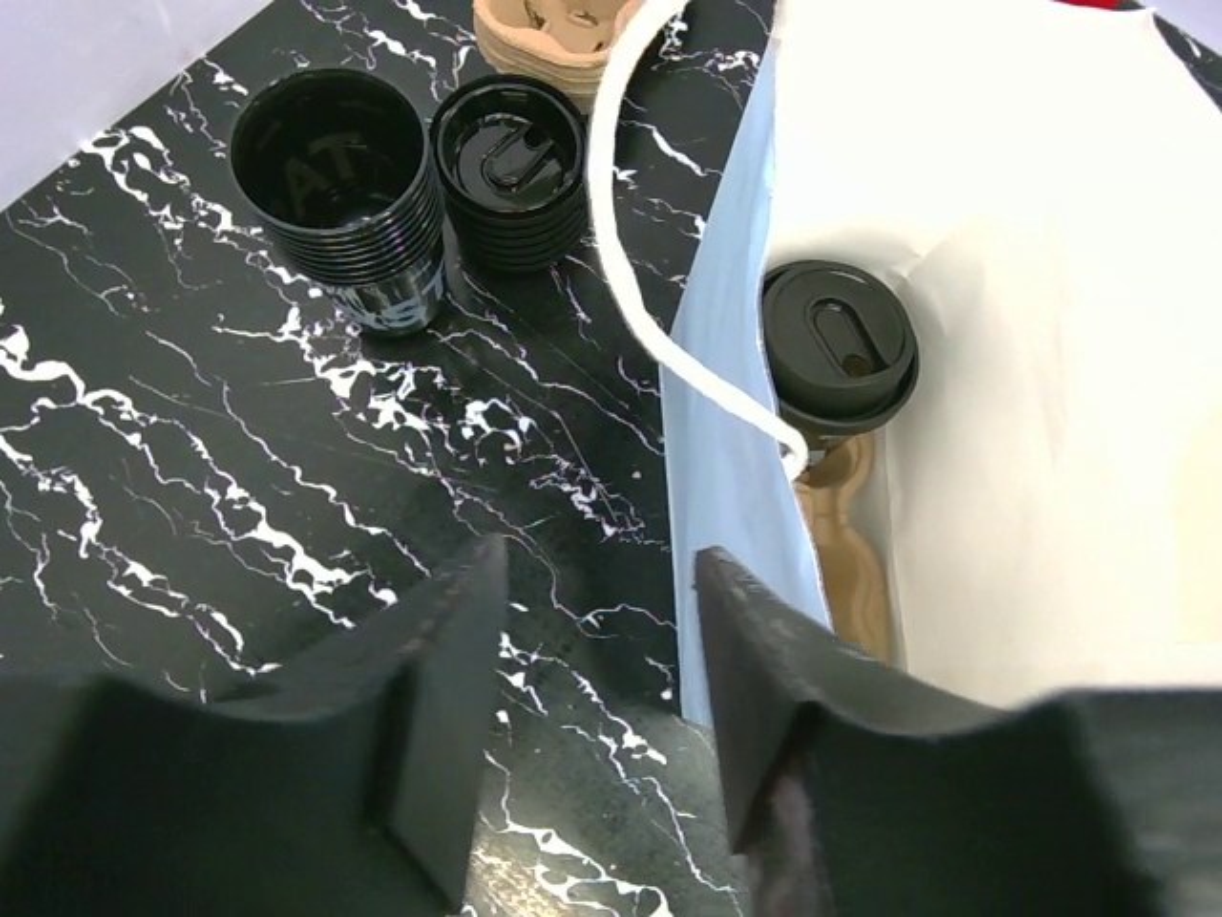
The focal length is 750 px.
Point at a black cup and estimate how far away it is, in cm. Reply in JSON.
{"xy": [329, 153], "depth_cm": 38.4}
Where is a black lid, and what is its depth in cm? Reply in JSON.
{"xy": [837, 329], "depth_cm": 34.0}
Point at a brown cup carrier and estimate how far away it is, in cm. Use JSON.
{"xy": [558, 58], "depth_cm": 43.6}
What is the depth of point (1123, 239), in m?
0.24
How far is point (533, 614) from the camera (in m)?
0.42
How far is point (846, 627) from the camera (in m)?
0.40
